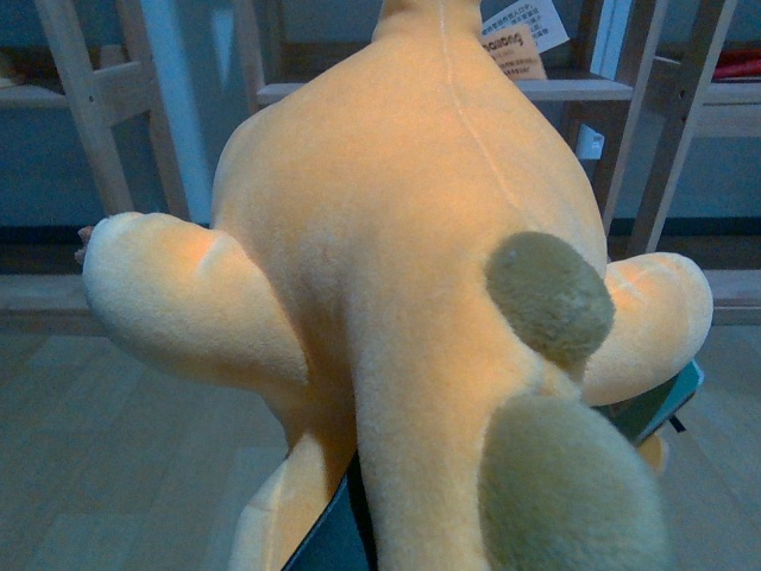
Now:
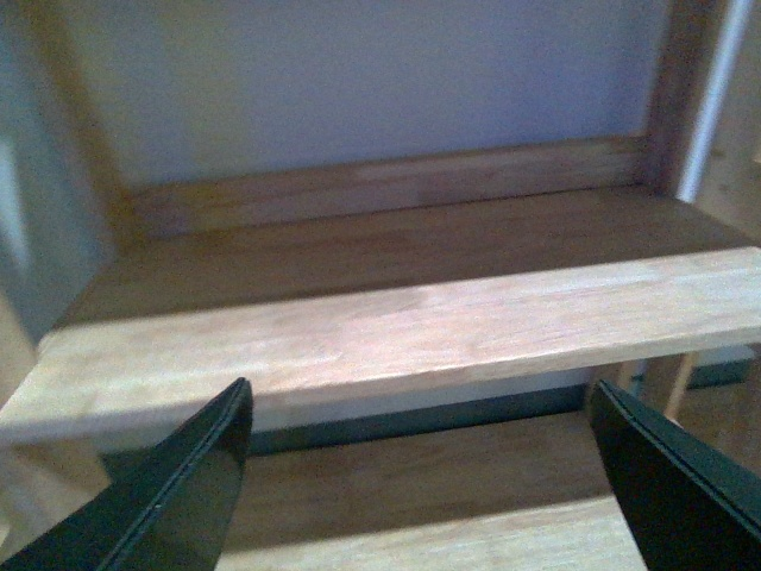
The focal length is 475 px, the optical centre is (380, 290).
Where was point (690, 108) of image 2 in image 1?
out of view
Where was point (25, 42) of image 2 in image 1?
out of view
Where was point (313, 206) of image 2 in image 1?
hidden
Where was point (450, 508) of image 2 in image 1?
hidden
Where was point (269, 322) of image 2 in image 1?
hidden
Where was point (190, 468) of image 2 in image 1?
on the gripper
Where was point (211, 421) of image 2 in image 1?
on the gripper
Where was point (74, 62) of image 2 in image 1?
out of view
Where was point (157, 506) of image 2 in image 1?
on the gripper
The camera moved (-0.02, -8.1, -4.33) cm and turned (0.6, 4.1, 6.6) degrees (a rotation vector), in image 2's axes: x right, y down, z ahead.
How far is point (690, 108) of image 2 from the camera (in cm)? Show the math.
Match in image 1: out of view, so can't triangulate
Depth ~ 50.2 cm
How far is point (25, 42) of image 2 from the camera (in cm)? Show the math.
Match in image 1: out of view, so can't triangulate
Depth ~ 41.9 cm
